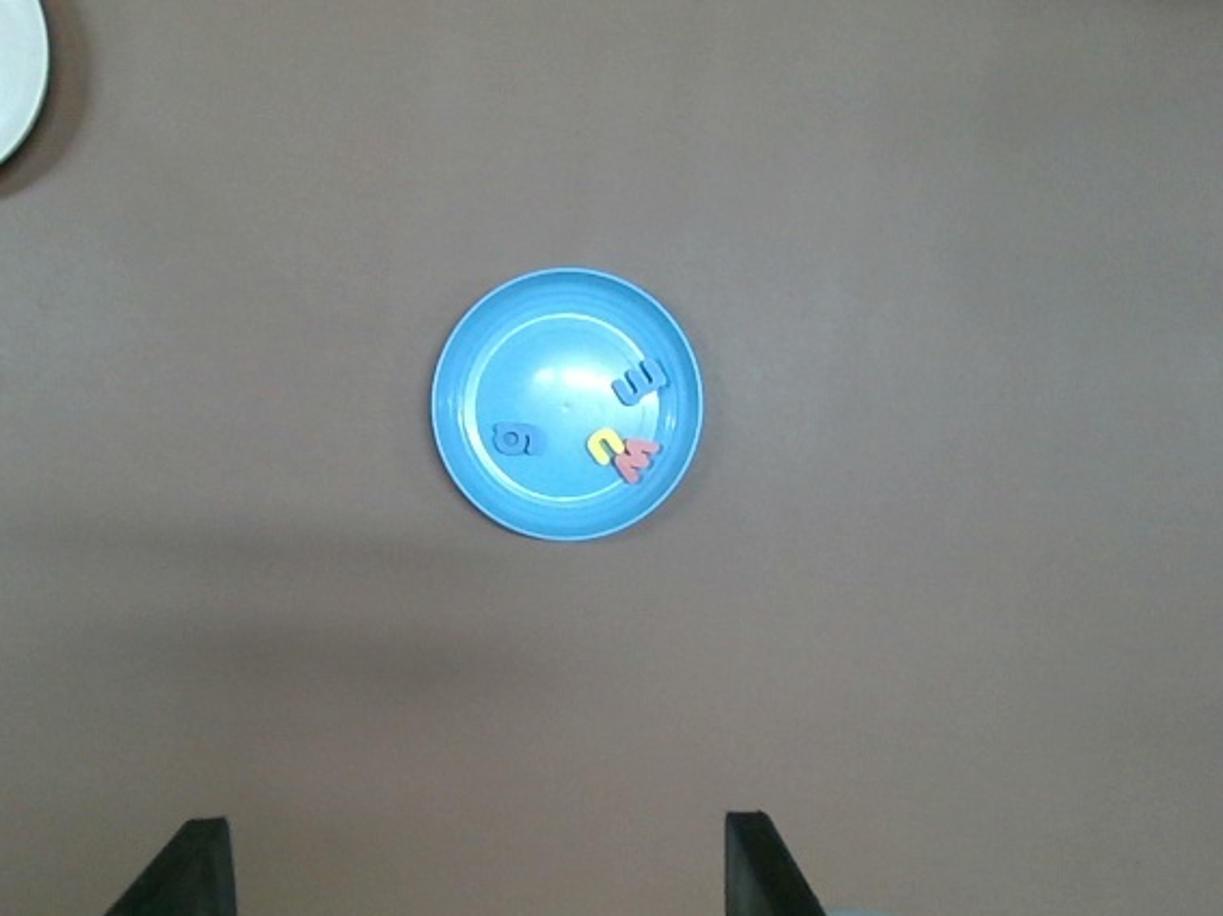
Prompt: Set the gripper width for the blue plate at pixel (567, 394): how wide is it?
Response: 19.6 cm

